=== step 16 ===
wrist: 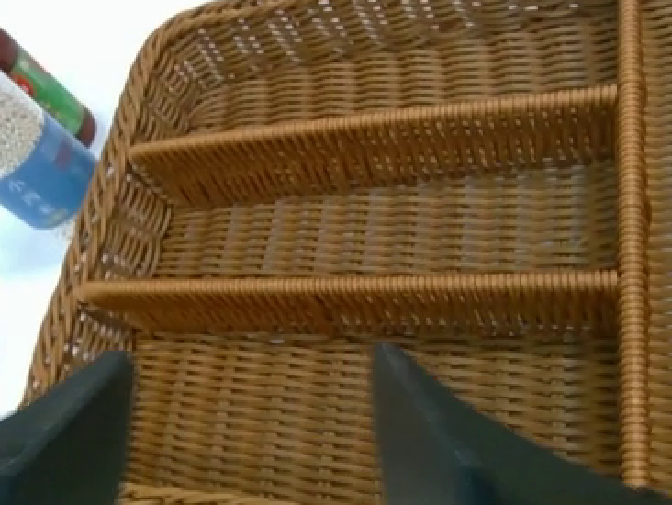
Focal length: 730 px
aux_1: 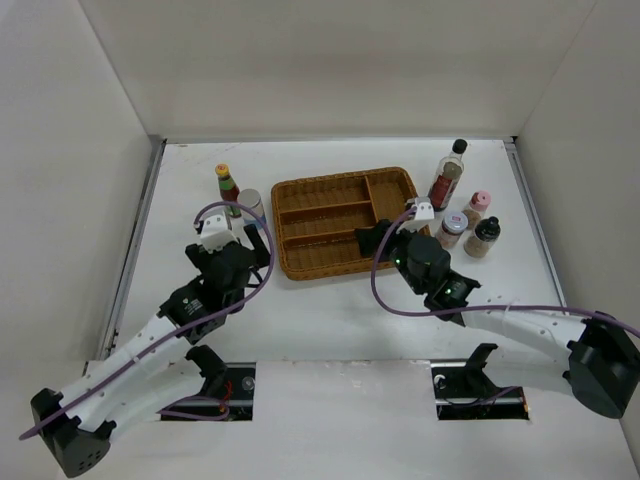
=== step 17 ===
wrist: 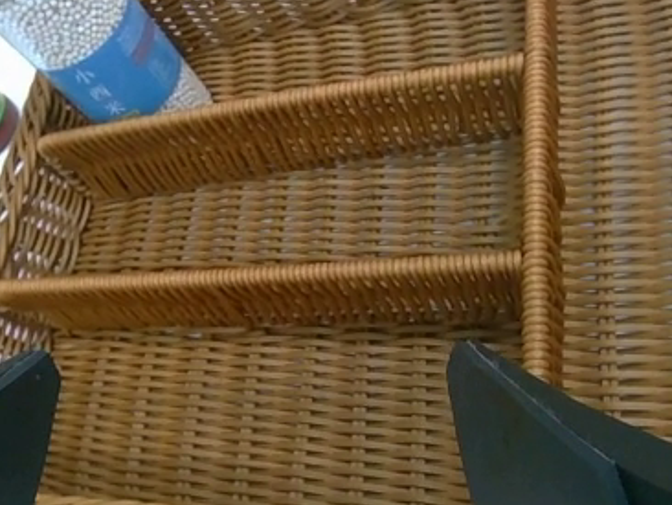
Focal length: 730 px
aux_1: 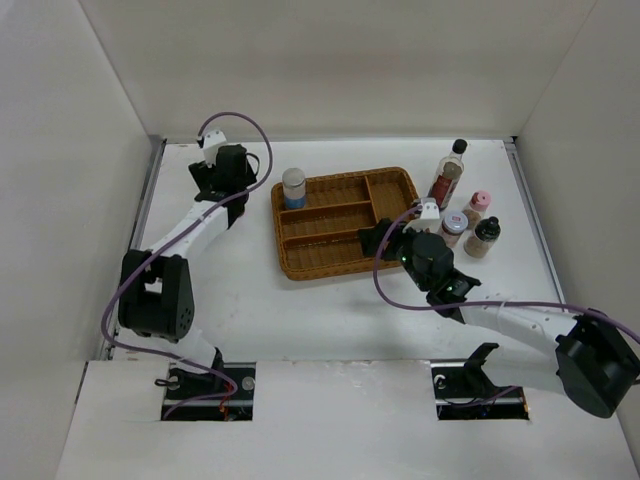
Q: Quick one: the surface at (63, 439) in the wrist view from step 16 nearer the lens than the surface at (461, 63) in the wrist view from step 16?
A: Yep.
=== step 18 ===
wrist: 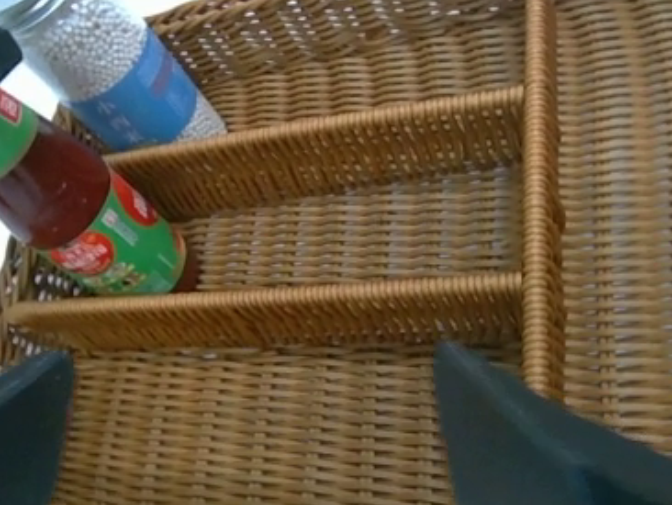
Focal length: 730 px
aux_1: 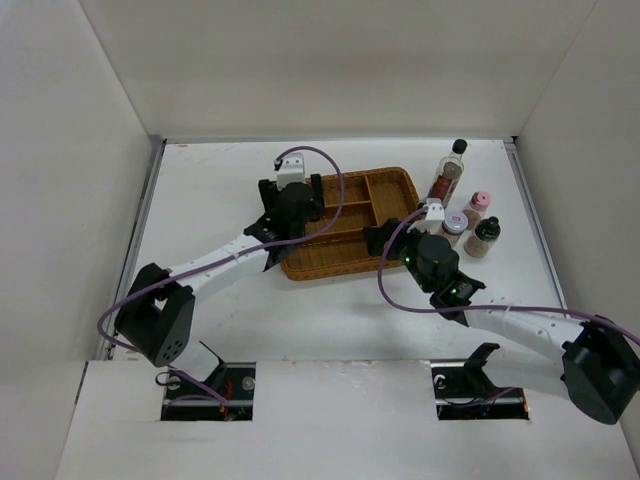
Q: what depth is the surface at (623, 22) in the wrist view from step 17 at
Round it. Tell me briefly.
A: Around 33 centimetres.
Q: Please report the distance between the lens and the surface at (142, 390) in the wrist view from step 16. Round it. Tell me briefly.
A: Somewhere near 38 centimetres.
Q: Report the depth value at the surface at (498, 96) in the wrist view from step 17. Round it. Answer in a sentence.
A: I'd say 30 centimetres.
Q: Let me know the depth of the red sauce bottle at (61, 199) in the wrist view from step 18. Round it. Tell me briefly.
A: Approximately 30 centimetres.
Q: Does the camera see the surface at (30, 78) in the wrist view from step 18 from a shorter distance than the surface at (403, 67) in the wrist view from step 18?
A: Nope.
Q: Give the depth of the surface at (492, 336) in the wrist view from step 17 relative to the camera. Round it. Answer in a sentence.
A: The camera is 29 centimetres from the surface at (492, 336) in the wrist view from step 17.
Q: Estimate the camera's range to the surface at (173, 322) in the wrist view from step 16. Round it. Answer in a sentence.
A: The depth is 37 centimetres.
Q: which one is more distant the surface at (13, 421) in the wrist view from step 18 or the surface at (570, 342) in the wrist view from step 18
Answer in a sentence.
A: I'd go with the surface at (570, 342) in the wrist view from step 18.
